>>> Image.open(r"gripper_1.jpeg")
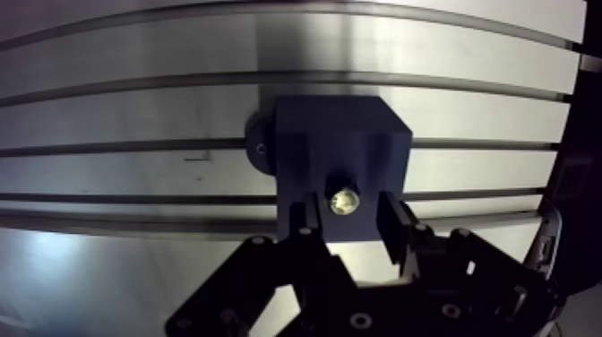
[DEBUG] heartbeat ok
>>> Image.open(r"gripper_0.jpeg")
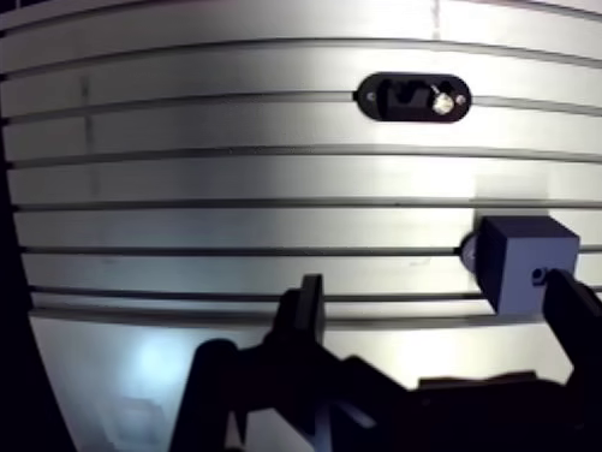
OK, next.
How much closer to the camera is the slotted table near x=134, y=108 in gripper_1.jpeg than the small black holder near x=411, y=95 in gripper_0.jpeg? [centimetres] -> 15.4
